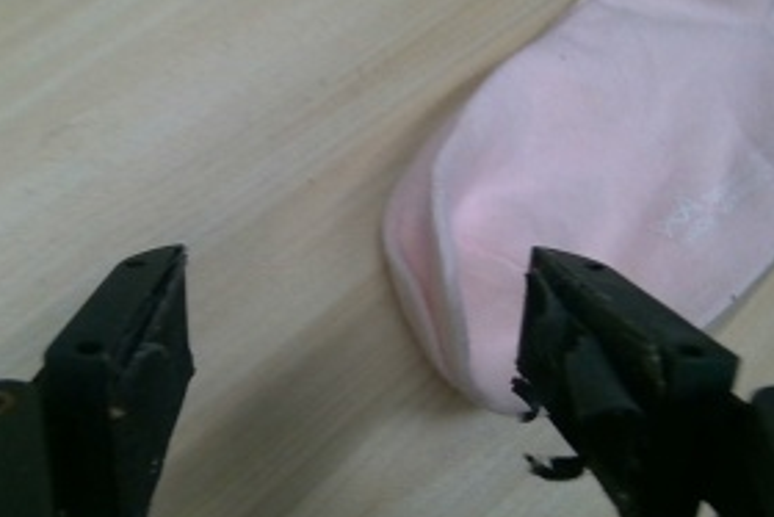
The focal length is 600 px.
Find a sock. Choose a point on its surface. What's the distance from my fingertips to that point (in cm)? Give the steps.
Where the fingertips would meet: pixel (358, 294), depth ≈ 11.2 cm
Sock: pixel (656, 142), depth ≈ 16.4 cm
Forward = object depth - fingertip depth = 16.4 - 11.2 = 5.2 cm
Right of the fingertips ≈ 8.7 cm
Down from the fingertips ≈ -3.9 cm
Distance = sqrt(forward^2 + right^2 + down^2) = sqrt(5.2^2 + 8.7^2 + (-3.9)^2) = 10.9 cm
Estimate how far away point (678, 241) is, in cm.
15.7
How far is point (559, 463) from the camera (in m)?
0.136
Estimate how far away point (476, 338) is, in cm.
13.1
